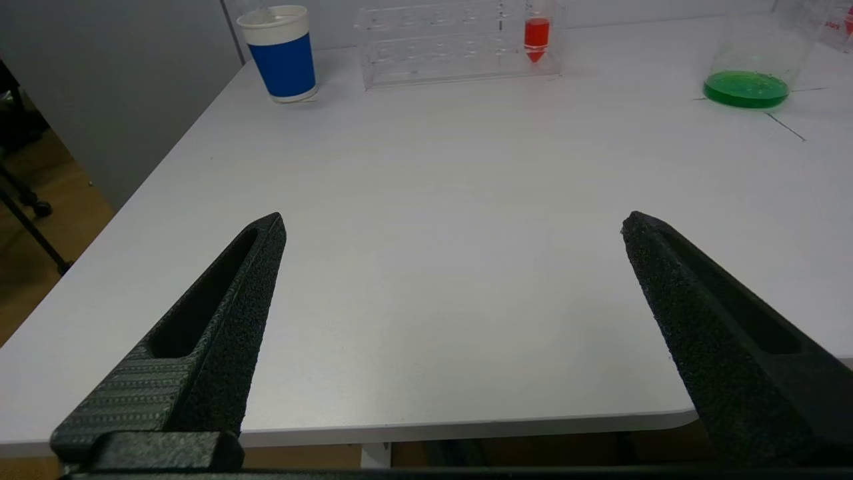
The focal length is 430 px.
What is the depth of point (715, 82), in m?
0.443
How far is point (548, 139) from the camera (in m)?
0.412
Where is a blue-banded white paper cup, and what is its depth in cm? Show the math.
Position in the image: (274, 25)
Endpoints: (253, 58), (310, 50)
Span in pixels = √((310 − 253)² + (58 − 50)²) = 58 px
Real span ≈ 6.5 cm
Distance from the camera = focal length × real span ÷ span in pixels = 430 × 6.5 ÷ 58 = 48.2 cm
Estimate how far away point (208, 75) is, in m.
0.757
